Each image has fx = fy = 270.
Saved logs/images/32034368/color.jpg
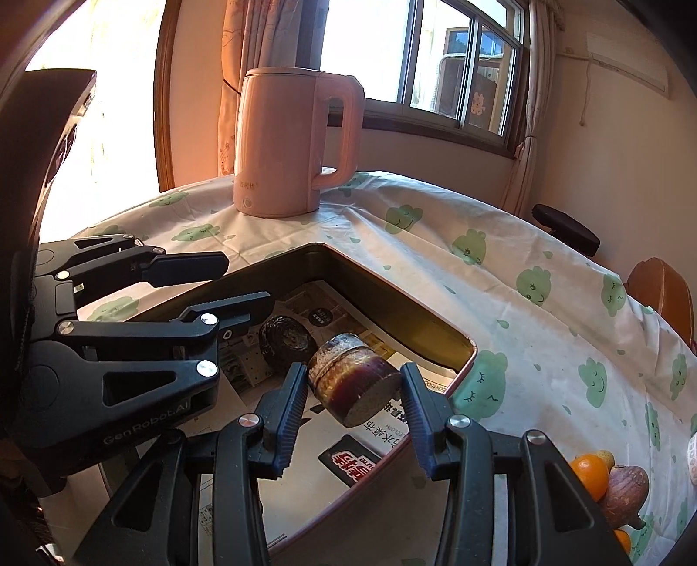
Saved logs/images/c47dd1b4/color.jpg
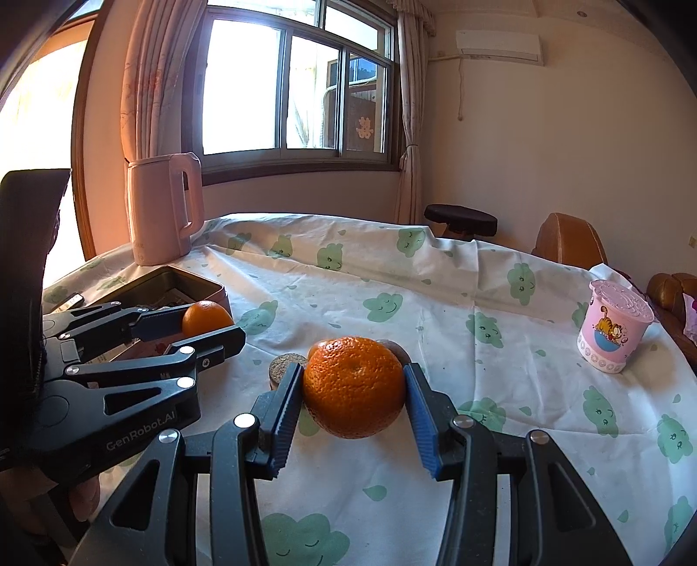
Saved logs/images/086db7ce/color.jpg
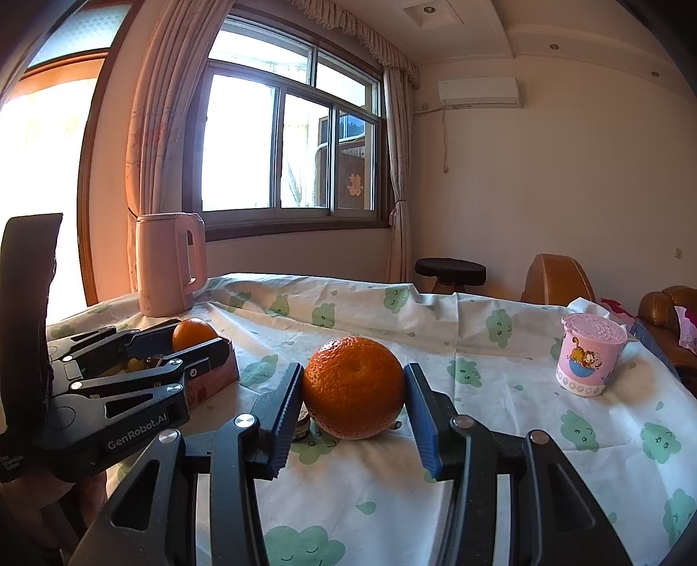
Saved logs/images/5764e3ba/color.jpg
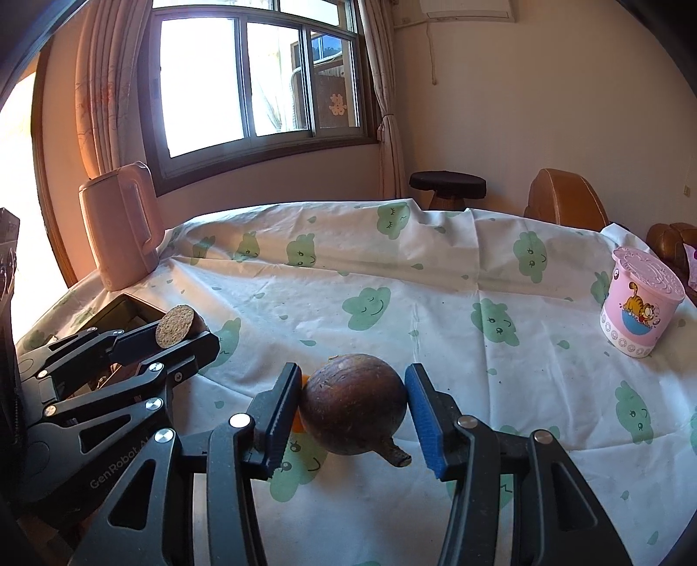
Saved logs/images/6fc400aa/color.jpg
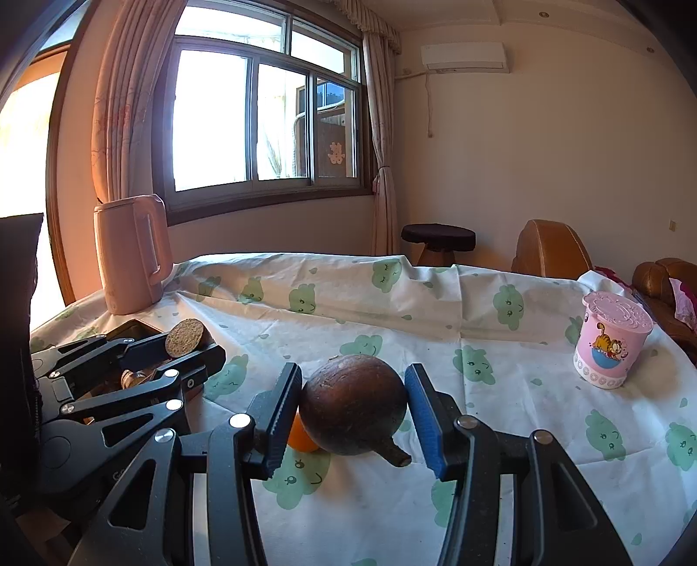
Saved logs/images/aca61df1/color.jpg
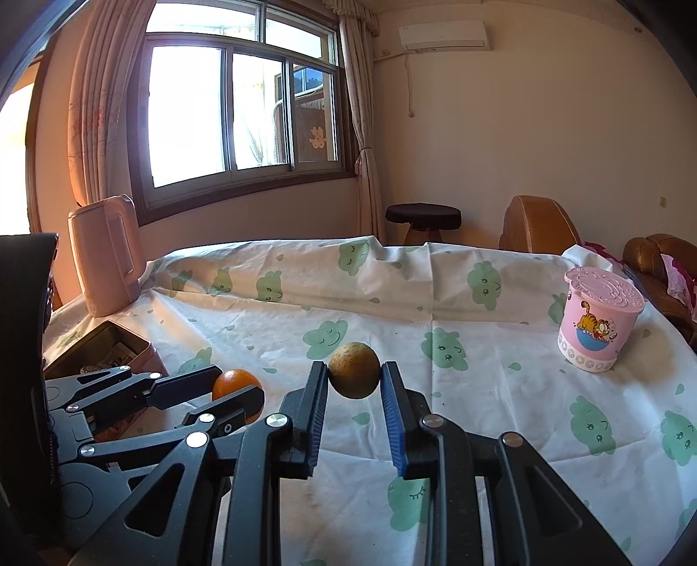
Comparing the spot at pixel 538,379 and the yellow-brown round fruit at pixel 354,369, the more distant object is the spot at pixel 538,379.
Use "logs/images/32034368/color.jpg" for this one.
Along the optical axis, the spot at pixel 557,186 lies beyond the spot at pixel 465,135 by 0.297 m.
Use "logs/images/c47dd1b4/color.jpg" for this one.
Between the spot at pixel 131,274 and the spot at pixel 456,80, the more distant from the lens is the spot at pixel 456,80.
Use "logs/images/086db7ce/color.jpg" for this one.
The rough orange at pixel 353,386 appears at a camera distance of 0.099 m.
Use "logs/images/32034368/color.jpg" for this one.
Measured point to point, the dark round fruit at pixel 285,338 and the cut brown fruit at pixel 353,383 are 0.074 m apart.
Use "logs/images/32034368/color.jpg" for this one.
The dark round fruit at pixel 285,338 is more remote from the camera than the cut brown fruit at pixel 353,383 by 0.061 m.
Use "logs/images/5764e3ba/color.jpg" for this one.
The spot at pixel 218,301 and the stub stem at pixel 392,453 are 0.262 m apart.
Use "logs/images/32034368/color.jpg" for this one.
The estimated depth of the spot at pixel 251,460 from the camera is 0.062 m.
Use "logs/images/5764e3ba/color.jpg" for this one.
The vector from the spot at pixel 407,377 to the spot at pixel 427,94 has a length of 2.571 m.
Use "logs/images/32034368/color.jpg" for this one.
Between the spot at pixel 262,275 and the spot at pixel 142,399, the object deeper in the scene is the spot at pixel 262,275.
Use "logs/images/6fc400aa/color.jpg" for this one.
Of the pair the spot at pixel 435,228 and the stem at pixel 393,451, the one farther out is the spot at pixel 435,228.
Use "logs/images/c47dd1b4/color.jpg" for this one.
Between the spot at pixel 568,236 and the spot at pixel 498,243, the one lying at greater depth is the spot at pixel 498,243.
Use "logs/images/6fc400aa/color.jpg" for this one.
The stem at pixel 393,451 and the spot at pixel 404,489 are 0.085 m apart.
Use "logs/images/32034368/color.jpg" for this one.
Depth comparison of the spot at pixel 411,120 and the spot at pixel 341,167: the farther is the spot at pixel 411,120.
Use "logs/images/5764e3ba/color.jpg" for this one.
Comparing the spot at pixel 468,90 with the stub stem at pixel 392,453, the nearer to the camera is the stub stem at pixel 392,453.
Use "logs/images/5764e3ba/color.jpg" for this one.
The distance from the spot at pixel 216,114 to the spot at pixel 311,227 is 1.307 m.
